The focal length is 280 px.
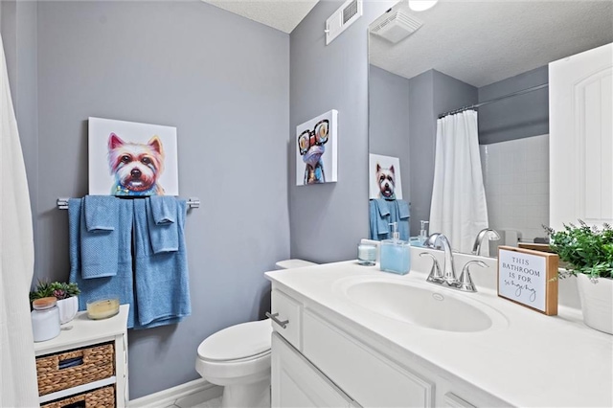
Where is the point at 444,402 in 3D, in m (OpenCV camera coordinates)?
(0.25, 0.35, 0.51)

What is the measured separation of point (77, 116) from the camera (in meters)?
1.45

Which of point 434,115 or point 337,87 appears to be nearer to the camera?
point 434,115

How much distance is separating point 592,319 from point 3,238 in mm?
1426

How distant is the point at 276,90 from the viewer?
206 cm

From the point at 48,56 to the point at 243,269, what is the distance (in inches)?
59.7

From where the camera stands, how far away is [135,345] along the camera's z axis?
5.10 feet

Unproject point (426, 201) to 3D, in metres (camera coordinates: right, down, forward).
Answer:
(0.50, -0.01, 1.19)

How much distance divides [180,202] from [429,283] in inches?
52.3

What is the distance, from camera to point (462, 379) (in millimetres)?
454

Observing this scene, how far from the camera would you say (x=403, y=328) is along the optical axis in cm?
64

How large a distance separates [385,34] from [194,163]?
4.11ft

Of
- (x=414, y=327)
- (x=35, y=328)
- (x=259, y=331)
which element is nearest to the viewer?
(x=414, y=327)

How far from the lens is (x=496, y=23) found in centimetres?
95

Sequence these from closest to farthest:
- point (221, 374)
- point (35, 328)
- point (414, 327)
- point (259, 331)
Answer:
point (414, 327) → point (35, 328) → point (221, 374) → point (259, 331)

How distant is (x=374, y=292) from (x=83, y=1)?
201 cm

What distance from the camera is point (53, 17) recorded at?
1398mm

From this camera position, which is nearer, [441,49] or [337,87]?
[441,49]

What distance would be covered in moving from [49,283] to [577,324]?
1866 mm

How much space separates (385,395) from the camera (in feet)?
2.03

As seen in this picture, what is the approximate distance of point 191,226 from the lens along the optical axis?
1722 mm

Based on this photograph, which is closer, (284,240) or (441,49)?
(441,49)

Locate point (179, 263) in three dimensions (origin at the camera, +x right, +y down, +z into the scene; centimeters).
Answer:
(-71, 33, 159)
